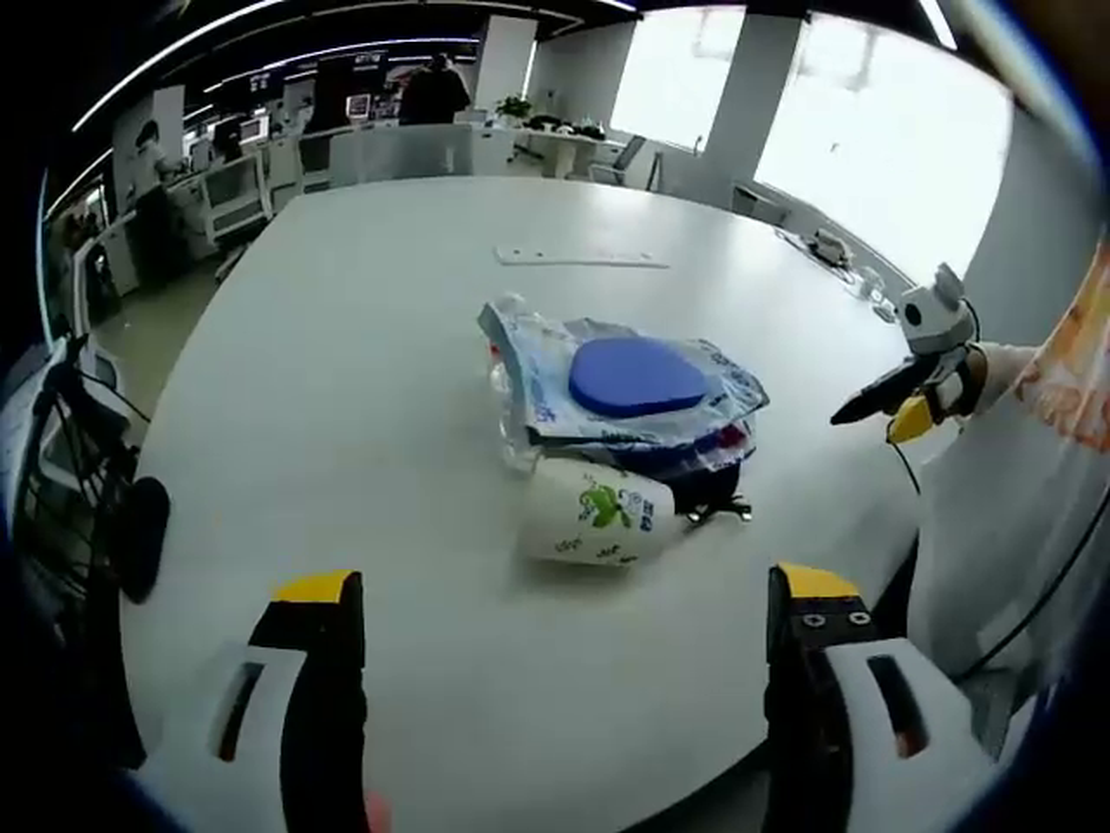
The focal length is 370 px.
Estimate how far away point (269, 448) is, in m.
0.21
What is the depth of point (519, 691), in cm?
15.5
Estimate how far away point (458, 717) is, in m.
0.14
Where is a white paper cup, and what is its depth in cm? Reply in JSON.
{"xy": [592, 512], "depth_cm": 17.9}
